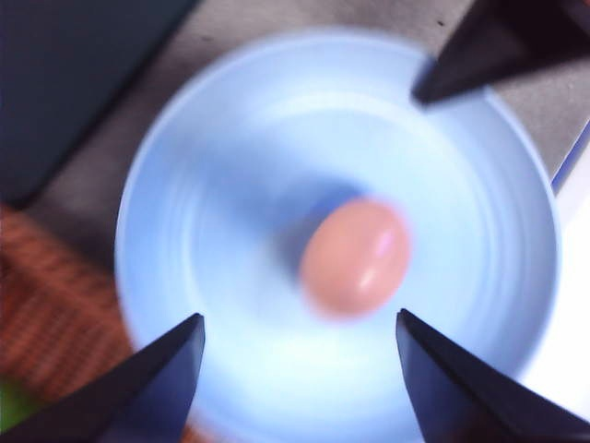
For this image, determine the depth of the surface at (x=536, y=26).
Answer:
14.9 cm.
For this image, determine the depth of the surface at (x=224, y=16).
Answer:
29.9 cm.
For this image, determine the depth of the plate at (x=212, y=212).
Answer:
24.4 cm.
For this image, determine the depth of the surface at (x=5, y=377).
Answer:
23.9 cm.
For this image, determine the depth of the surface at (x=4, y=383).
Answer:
23.3 cm.
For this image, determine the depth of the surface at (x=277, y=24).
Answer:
29.9 cm.
